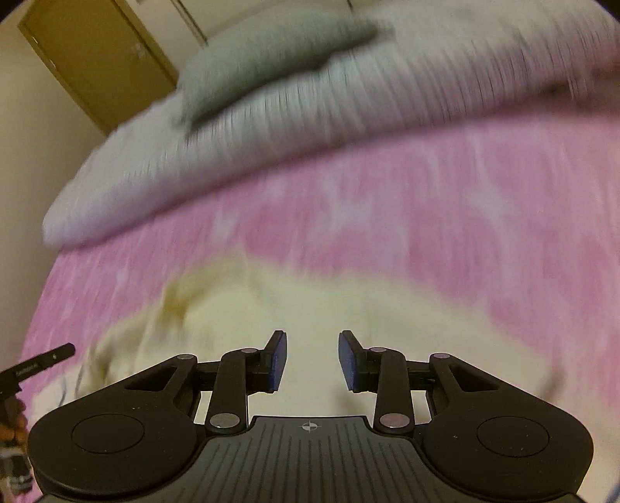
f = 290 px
**Is the spot at <414, 337> further back in the scene than the rumpled cream garment at <310, 321>?**
No

**Okay, the pink bed at <426, 201> versus the spot at <271, 358>: which one's closer to the camera?**
The spot at <271, 358>

**Which is farther from the spot the photo was taken from, the spot at <471, 361> or the spot at <149, 117>?**
The spot at <149, 117>

**Range to the spot at <67, 234>?**
~0.572 m

